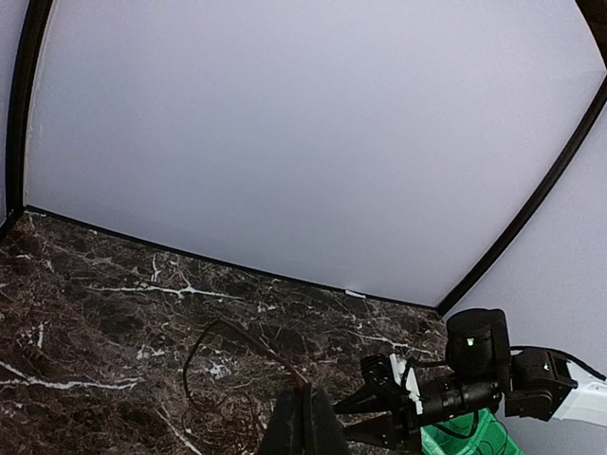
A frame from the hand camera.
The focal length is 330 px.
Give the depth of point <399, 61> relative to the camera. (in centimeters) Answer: 50.5 centimeters
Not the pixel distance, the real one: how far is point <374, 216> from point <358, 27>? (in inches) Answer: 15.6 inches
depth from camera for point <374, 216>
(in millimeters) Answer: 702 millimeters
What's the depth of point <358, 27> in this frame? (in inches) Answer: 18.0 inches
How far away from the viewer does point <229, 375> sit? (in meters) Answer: 0.454 meters
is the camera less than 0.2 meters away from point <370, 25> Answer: nope
